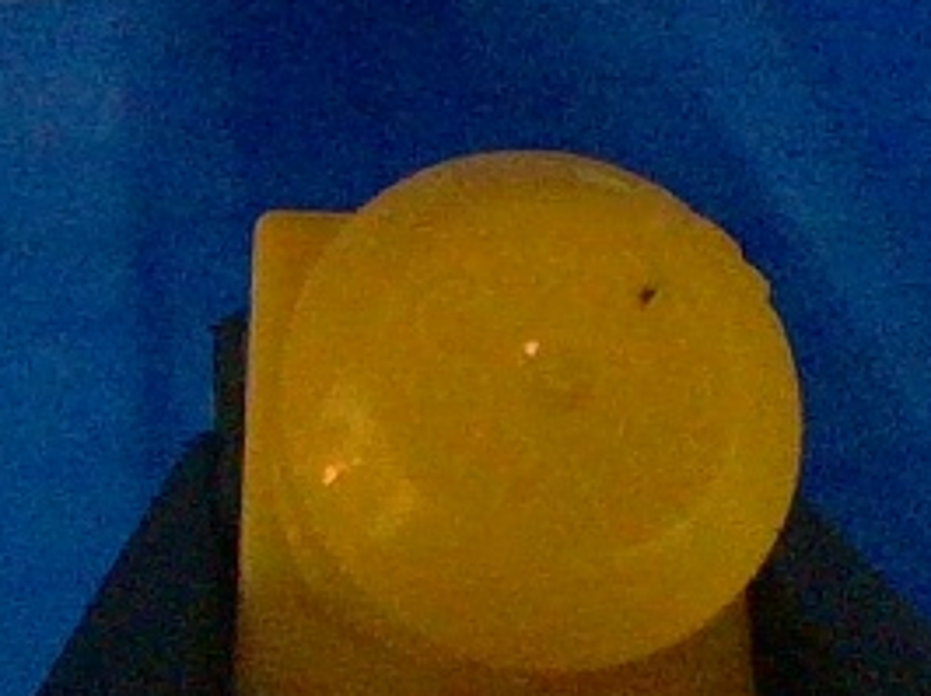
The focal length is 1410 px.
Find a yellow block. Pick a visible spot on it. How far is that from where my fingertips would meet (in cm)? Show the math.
Where the fingertips would meet: at (447, 485), depth ≈ 10.0 cm
Yellow block: at (526, 414), depth ≈ 7.1 cm
Forward = object depth - fingertip depth = 7.1 - 10.0 = -2.9 cm
Right of the fingertips ≈ 0.1 cm
Down from the fingertips ≈ -1.0 cm
Distance = √(forward² + right² + down²) = √((-2.9)² + 0.1² + (-1.0)²) = 3.1 cm
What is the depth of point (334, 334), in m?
0.074
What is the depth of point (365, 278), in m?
0.075
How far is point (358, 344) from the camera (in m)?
0.073
